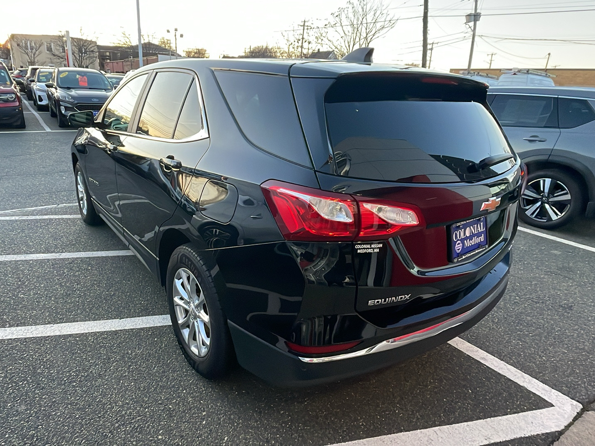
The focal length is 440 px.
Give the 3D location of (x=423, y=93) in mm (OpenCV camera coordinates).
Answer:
(627, -650, 2291)

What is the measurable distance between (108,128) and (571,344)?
3842 millimetres

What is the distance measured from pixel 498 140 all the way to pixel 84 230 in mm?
4016

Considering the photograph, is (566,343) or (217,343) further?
(566,343)

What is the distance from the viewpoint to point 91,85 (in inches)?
506

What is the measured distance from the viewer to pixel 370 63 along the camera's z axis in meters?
2.52

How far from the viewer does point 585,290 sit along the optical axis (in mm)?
4000

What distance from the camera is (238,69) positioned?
2357mm

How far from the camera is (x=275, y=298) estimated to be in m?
1.88

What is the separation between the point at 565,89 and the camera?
556 cm

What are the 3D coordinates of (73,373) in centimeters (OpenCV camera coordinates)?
(-127, 86, 243)

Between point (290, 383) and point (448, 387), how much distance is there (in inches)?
44.6

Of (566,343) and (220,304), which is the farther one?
(566,343)

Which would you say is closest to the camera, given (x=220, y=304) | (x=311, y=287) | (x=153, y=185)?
(x=311, y=287)

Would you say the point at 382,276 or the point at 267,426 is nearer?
the point at 382,276

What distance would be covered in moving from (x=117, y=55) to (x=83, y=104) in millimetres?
67266

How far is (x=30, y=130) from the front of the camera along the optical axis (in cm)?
1172

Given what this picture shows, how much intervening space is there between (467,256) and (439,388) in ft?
2.84

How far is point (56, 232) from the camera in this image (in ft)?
14.8

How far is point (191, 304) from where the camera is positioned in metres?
2.45

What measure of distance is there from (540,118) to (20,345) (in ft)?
19.5

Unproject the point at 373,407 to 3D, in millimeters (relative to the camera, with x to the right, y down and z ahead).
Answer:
(397, 981, 2408)

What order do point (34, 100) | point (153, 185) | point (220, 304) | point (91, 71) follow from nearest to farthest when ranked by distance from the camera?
point (220, 304), point (153, 185), point (91, 71), point (34, 100)
